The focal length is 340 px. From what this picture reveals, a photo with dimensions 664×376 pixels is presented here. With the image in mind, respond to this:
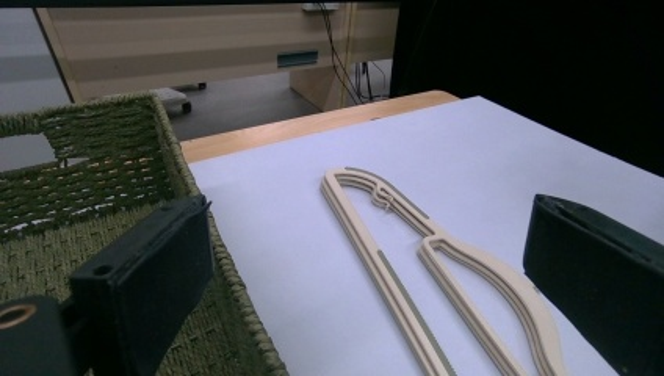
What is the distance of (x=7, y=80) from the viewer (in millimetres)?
1048

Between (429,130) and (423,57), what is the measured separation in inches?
38.57

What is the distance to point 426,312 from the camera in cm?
28.9

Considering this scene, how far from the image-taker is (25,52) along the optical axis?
103.9 centimetres

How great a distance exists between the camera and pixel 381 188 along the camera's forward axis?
41.1 cm

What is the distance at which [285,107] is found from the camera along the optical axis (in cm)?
198.8

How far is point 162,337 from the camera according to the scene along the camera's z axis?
0.068 m

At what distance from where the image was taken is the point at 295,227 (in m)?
0.358

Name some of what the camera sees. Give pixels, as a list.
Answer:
- hanger [389,278]

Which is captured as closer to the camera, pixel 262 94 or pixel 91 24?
pixel 91 24

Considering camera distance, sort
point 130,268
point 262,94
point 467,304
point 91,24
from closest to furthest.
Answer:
point 130,268, point 467,304, point 91,24, point 262,94

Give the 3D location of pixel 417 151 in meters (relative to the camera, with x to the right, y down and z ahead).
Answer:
(0.127, -0.055, 0.508)

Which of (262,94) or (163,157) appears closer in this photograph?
(163,157)

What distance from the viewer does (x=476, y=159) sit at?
0.505 meters

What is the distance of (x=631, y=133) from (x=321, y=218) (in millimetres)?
910

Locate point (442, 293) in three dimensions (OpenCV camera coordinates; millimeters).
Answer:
(99, 95, 306)

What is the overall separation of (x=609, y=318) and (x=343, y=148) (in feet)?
1.443

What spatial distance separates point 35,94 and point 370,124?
3.883ft
